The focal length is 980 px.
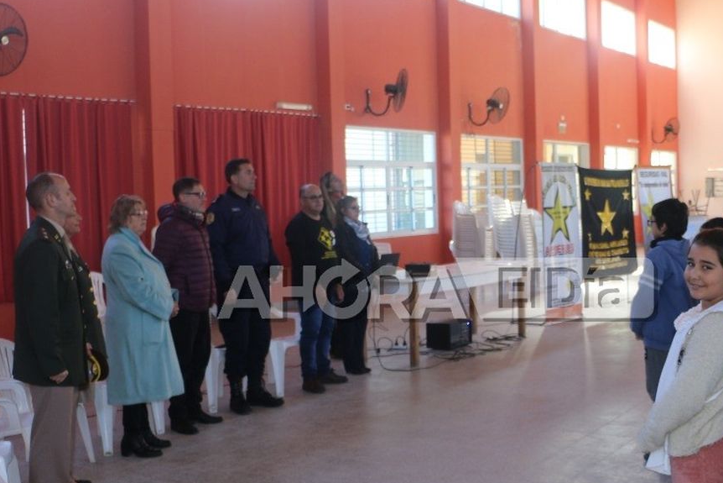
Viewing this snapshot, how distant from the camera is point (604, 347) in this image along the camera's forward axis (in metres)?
8.65

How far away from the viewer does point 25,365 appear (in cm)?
404

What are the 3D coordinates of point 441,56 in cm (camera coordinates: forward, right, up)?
(1361, 111, 254)

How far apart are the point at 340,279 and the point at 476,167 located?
25.1 feet

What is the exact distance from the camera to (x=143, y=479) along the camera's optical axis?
4.90 meters

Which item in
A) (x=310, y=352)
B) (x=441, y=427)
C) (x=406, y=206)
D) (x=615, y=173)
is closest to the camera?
(x=441, y=427)

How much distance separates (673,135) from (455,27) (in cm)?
908

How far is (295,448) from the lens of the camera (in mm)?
5428

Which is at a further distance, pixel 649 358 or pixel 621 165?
pixel 621 165

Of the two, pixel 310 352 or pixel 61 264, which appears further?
pixel 310 352

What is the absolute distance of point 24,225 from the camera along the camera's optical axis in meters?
8.07

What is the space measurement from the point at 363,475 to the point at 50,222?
6.29ft

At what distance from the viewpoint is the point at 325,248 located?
7.02 metres

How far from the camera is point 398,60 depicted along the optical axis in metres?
12.8

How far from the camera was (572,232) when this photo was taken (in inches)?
335

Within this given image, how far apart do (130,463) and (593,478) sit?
94.7 inches

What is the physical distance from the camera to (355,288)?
7.37 meters

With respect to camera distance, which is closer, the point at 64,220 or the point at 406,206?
the point at 64,220

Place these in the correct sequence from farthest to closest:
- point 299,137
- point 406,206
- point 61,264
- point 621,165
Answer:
point 621,165 > point 406,206 > point 299,137 > point 61,264

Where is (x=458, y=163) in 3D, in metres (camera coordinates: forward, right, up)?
(13.73, 1.36, 1.09)

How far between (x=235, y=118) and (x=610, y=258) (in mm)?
4038

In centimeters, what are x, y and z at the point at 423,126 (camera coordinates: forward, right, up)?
(1334, 84, 155)

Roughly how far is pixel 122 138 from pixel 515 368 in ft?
13.2
